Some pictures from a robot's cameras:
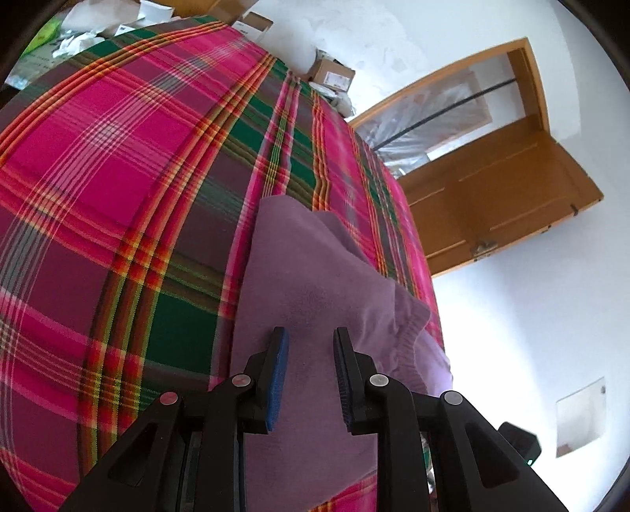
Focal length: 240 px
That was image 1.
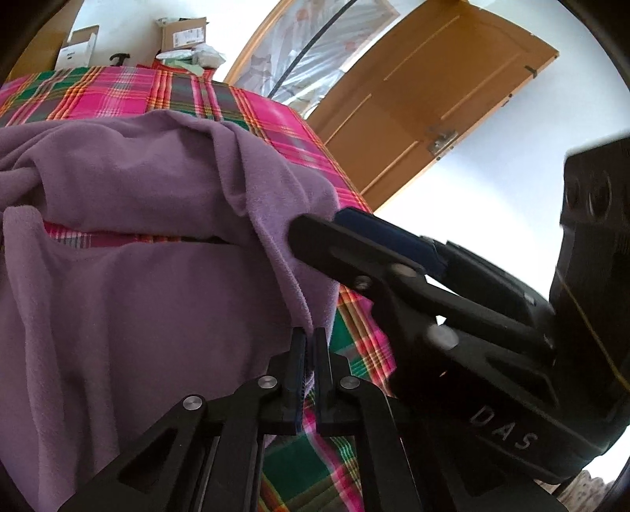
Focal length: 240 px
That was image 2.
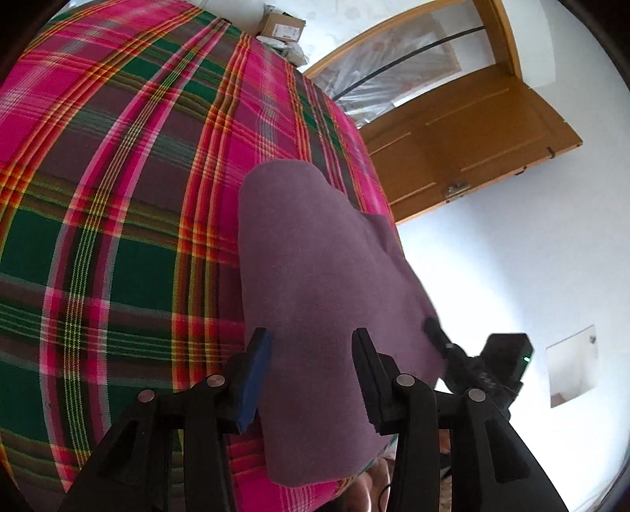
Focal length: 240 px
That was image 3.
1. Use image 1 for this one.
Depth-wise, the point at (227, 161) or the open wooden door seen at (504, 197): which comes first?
point at (227, 161)
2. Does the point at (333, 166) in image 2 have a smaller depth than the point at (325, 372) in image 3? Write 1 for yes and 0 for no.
0
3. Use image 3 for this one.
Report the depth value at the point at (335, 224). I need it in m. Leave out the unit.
0.173
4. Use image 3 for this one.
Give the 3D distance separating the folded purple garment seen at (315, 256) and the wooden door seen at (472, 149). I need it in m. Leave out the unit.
1.565
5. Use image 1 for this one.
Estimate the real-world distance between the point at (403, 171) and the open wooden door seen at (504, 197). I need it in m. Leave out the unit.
1.007
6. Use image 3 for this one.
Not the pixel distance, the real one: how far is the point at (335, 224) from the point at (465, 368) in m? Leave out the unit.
0.181
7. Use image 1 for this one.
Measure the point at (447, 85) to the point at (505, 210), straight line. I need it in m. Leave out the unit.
1.001
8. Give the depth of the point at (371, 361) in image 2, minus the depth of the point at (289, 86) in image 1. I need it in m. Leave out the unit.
-0.162
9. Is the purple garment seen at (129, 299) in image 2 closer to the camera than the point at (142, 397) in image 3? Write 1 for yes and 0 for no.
0
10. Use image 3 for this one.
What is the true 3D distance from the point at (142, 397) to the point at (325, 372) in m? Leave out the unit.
0.094
